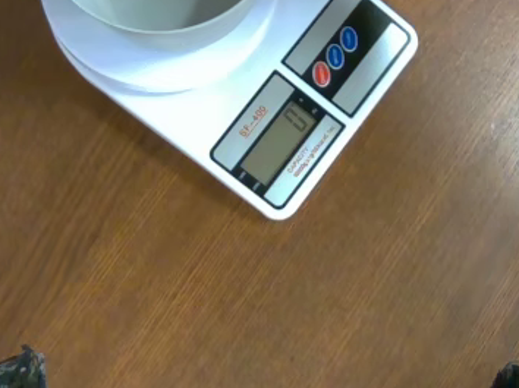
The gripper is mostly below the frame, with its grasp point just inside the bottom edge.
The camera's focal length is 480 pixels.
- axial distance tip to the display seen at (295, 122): 21.8 centimetres
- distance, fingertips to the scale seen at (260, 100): 22.2 centimetres
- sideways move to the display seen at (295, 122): 1.3 centimetres right
